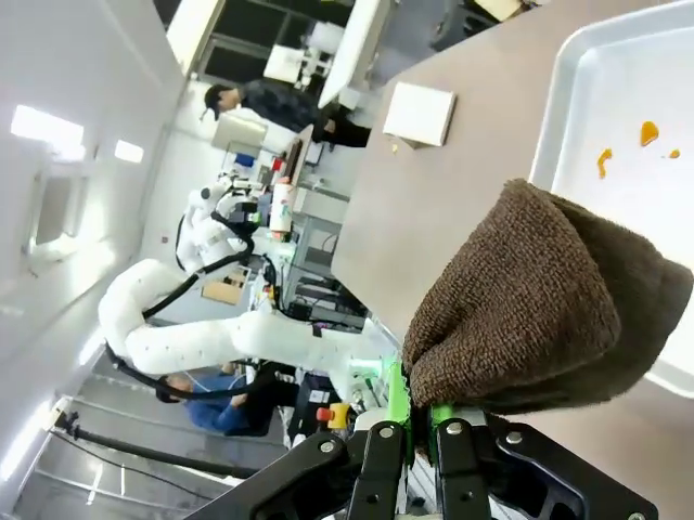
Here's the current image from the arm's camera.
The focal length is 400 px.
Prompt: How far into the scene is the surface at [53, 346], counting from the camera (feet)?
Response: 9.2ft

Prompt: Tell me which of the surface at [281, 63] and the surface at [76, 477] sits nearer to the lens.
Response: the surface at [76, 477]

Prompt: Depth estimate for the surface at [193, 65], please. (in feet)
Response: 15.8ft

Prompt: How much distance separates the camera from the surface at [158, 89] (feet)?
Response: 13.3ft

Prompt: Given 0.2ft, is the surface at [505, 308] nearer the camera than that? Reply YES or NO.
Response: NO

Prompt: Check whether the distance from the camera to the surface at [543, 247] exceeds 0.2ft. Reply YES or NO.
Response: YES

